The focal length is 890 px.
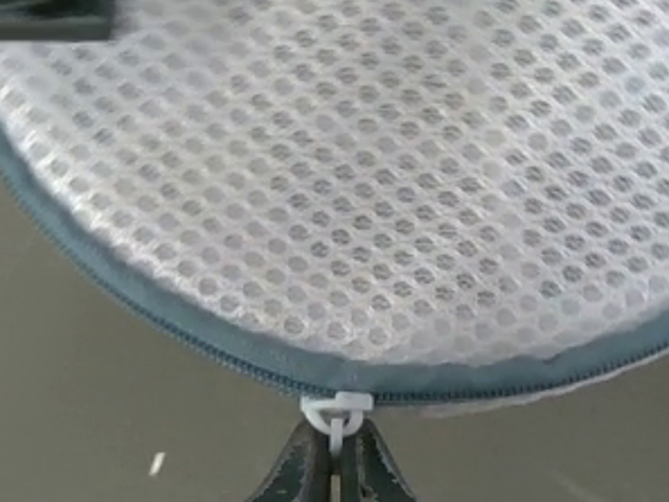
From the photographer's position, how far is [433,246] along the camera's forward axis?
5.21 inches

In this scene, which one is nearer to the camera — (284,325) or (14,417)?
(284,325)

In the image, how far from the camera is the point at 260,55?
0.13 meters

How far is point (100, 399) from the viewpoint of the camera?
0.28m

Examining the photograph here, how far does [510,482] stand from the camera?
25.3 cm

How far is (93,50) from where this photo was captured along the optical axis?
13.5cm

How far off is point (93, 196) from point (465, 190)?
5.5 cm

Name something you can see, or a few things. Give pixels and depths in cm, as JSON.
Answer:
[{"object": "laundry bag", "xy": [474, 64], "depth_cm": 13.1}]

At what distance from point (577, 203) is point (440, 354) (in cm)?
3.0

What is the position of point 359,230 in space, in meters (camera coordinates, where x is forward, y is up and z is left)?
(0.133, 0.003, -0.004)

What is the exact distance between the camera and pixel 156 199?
13.4 centimetres

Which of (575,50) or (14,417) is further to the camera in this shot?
(14,417)

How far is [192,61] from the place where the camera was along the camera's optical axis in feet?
0.44

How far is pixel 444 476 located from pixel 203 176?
0.15m

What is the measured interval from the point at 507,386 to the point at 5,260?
0.20m

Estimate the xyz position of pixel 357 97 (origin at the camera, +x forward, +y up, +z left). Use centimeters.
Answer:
(13.3, 2.3, -0.3)

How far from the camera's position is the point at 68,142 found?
13.4 cm
